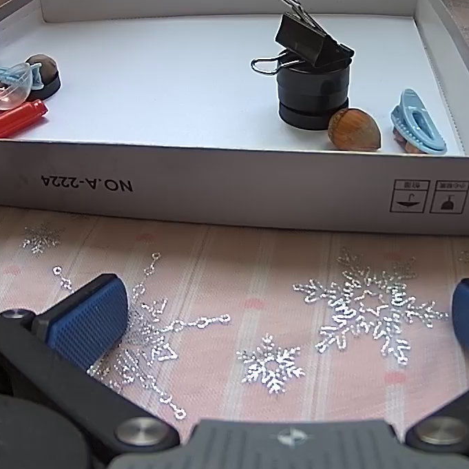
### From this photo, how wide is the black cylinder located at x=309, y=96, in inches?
1.2 inches

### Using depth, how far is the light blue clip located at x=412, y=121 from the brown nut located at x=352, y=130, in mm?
29 millimeters

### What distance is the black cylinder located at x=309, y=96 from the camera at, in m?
0.227 meters

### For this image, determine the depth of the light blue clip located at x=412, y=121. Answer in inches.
8.7 inches

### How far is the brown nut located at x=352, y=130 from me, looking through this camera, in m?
0.213 meters

